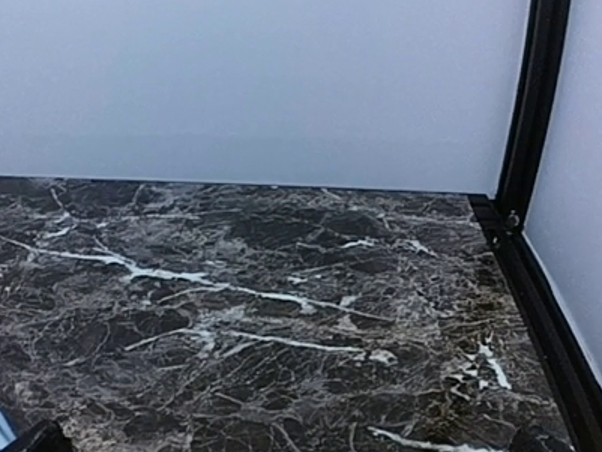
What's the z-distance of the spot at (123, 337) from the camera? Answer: 31.2 cm from the camera.
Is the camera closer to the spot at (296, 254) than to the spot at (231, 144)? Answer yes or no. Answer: yes
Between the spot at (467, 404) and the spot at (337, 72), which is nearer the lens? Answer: I'd say the spot at (467, 404).
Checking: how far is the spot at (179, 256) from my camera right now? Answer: The camera is 39.2 cm from the spot at (179, 256).
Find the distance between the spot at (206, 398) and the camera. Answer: Depth: 27.6 cm.
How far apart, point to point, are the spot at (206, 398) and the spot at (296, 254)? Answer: I get 15.3 cm.
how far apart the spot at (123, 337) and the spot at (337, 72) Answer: Roughly 30.4 cm in a straight line.
